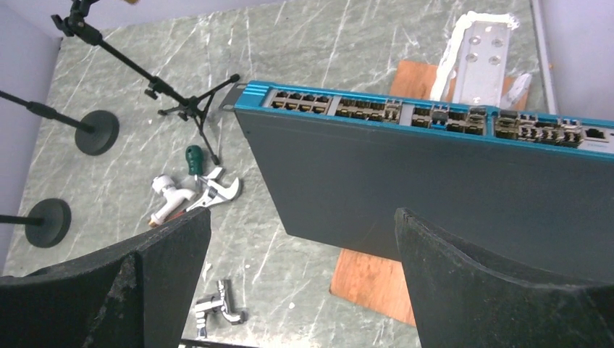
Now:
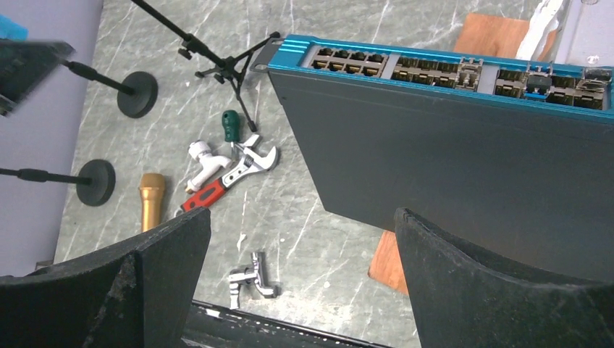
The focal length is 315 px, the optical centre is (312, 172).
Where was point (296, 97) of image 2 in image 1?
[259, 131]
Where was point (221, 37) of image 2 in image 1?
[184, 78]
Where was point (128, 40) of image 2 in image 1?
[87, 81]
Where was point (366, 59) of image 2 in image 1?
[315, 100]
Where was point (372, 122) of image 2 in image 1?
[323, 150]
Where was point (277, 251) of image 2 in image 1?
[243, 277]
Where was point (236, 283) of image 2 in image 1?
[202, 312]
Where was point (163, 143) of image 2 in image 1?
[124, 179]
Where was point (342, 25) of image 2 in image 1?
[296, 68]
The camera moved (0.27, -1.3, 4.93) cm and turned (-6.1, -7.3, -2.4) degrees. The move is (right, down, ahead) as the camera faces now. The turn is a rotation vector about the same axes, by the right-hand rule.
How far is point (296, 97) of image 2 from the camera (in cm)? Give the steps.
Same point in image 1: (259, 131)
Lens distortion: small
Without the rotation = (259, 131) rotated by (6.1, 7.3, 2.4) degrees = (301, 96)
Shift in x = 301 - 296 = 5 px, too small to triangulate
Depth: about 27.3 cm
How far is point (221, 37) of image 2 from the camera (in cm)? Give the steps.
Same point in image 1: (184, 78)
Lens distortion: small
Without the rotation = (184, 78) rotated by (6.1, 7.3, 2.4) degrees = (229, 40)
Shift in x = 229 - 221 = 8 px, too small to triangulate
Depth: about 66.3 cm
